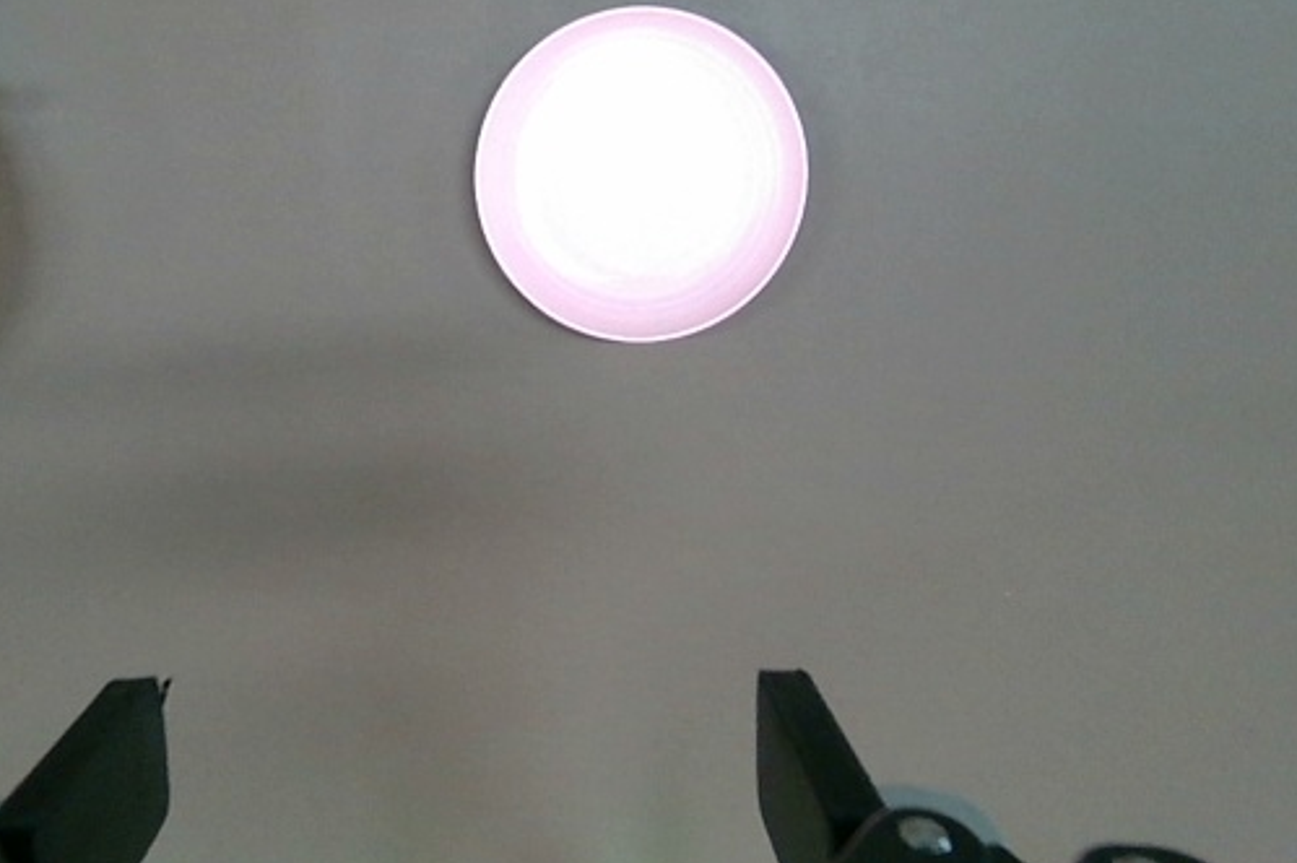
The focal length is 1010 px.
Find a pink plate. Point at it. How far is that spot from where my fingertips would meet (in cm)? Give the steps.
Where the fingertips would meet: pixel (462, 687), depth ≈ 16.4 cm
Pink plate: pixel (640, 149), depth ≈ 61.1 cm
Ahead = object depth - fingertip depth = 61.1 - 16.4 = 44.7 cm
Right of the fingertips ≈ 7.8 cm
Down from the fingertips ≈ -16.4 cm
Total distance = √(ahead² + right² + down²) = √(44.7² + 7.8² + (-16.4)²) = 48.2 cm
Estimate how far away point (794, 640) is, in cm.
66.5
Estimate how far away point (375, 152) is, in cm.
62.1
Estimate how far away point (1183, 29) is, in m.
0.61
